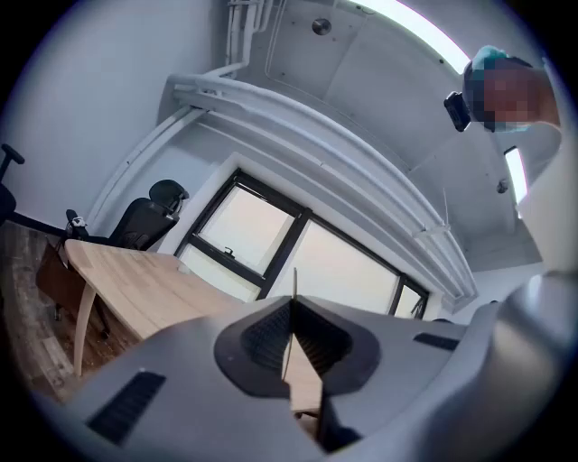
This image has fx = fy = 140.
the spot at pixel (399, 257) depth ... 126 cm
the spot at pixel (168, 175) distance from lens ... 90 cm
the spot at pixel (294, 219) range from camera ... 139 cm
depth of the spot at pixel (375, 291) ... 144 cm
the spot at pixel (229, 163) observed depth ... 113 cm
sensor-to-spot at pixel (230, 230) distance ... 126 cm
